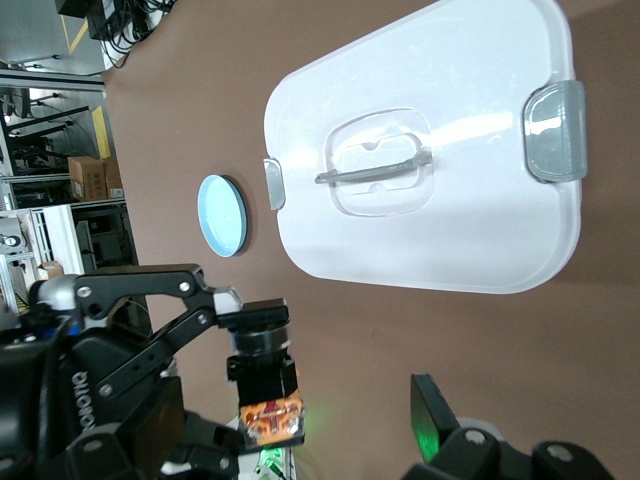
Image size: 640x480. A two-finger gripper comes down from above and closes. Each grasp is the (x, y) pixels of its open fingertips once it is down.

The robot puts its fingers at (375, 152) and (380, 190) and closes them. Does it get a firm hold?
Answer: Yes

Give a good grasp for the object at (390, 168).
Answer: [[363, 159], [366, 186]]

